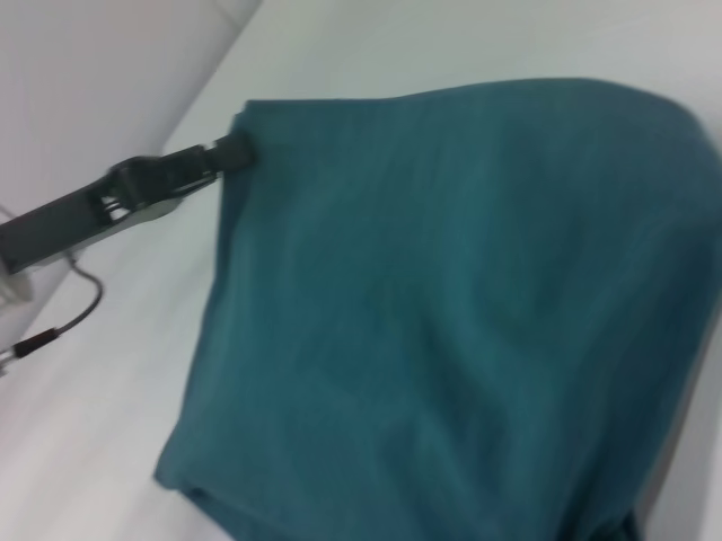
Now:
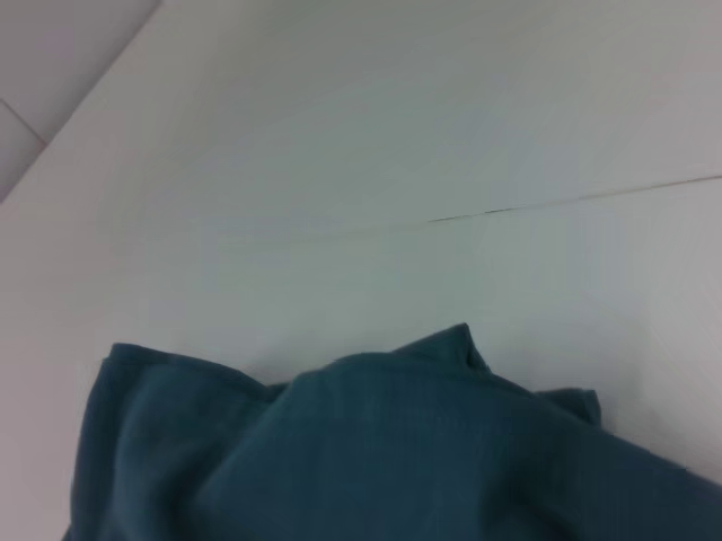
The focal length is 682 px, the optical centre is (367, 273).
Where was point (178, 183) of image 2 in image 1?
[338, 48]
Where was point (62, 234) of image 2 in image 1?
[252, 99]
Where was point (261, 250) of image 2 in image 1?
[397, 91]
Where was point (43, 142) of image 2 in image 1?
[236, 29]
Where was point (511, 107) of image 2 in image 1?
out of view
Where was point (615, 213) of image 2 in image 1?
[674, 24]
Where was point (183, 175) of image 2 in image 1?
[342, 41]
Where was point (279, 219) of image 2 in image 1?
[413, 65]
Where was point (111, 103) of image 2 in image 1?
out of view
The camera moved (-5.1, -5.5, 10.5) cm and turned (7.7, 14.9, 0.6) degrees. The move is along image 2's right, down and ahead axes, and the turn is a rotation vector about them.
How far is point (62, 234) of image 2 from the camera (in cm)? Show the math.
In image 1: (252, 99)
Lens distortion: small
Without the rotation = (252, 99) rotated by (-7.7, -14.9, -0.6) degrees = (61, 186)
Shift in y = 186 - 234 = -48 px
Pixels from centre = 186 - 273 = -87 px
Depth = (focal length * move down - pixels from centre * move ahead) / shift = (682 * (-5.5) - (-87) * 10.5) / (-48) = (-3751 - (-913.5)) / (-48) = -2837.5 / (-48) = 59.1 cm
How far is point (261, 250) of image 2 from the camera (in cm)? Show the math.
In image 1: (397, 91)
Lens distortion: small
Without the rotation = (397, 91) rotated by (-7.7, -14.9, -0.6) degrees = (217, 184)
Shift in y = 184 - 250 = -66 px
Pixels from centre = 184 - 273 = -89 px
Depth = (focal length * move down - pixels from centre * move ahead) / shift = (682 * (-5.5) - (-89) * 10.5) / (-66) = (-3751 - (-934.5)) / (-66) = -2816.5 / (-66) = 42.7 cm
